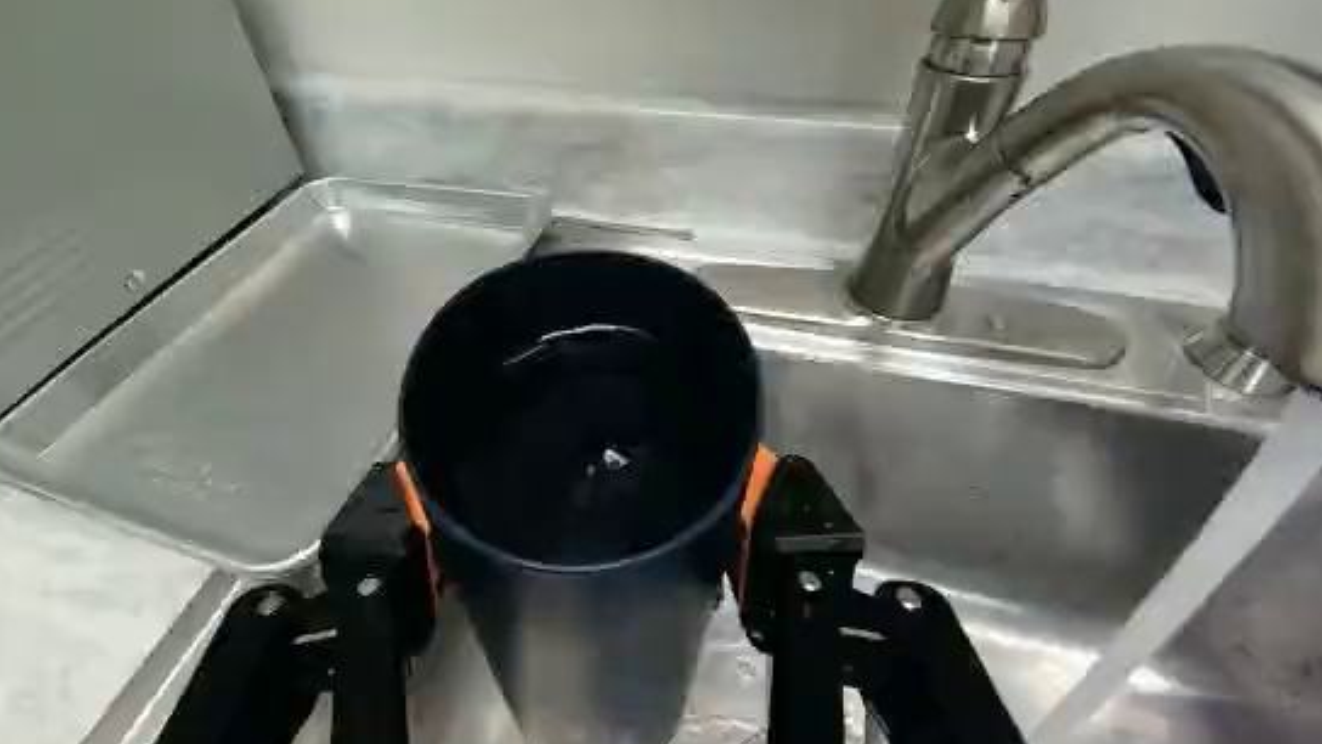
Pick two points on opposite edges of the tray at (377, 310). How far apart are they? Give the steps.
Actual span ≈ 32.8 cm
Endpoints: (116, 521), (521, 195)
Span in the image = √((521 − 116)² + (521 − 195)²) = 520 px
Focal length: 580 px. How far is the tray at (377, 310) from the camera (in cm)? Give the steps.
Depth = focal length × actual span ÷ span in the image = 580 × 32.8 ÷ 520 = 36.6 cm
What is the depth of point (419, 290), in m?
0.43
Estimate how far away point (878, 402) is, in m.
0.36
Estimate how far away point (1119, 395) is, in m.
0.32
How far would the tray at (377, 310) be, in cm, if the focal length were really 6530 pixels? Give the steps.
Depth = focal length × actual span ÷ span in the image = 6530 × 32.8 ÷ 520 = 411.9 cm
